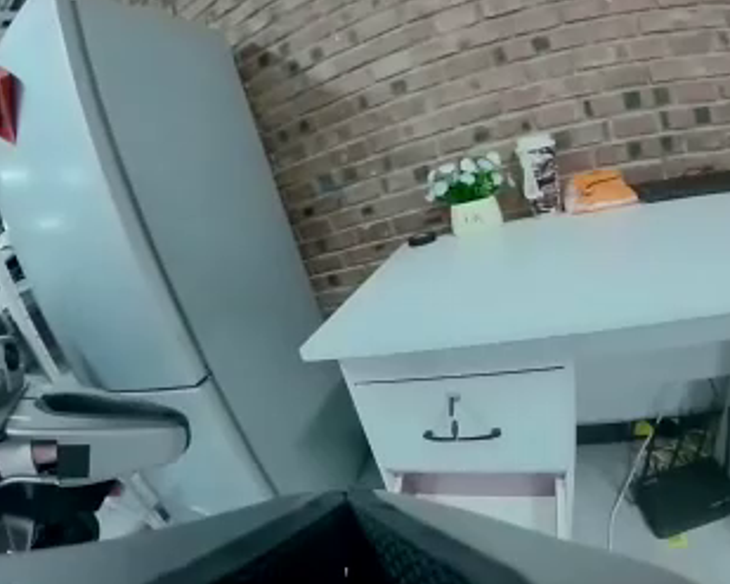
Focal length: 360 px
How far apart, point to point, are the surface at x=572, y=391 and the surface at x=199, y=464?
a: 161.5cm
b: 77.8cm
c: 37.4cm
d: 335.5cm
b
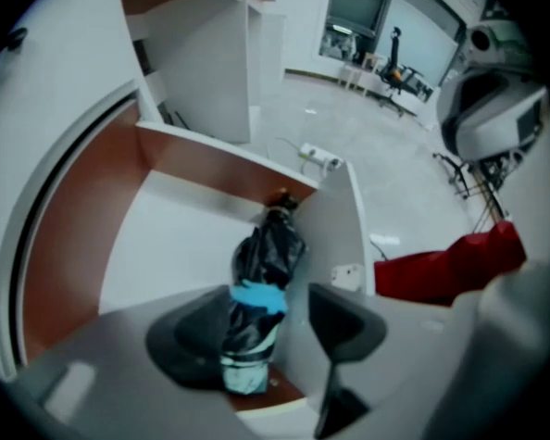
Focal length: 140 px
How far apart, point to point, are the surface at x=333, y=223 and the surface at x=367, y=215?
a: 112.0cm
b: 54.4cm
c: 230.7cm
b
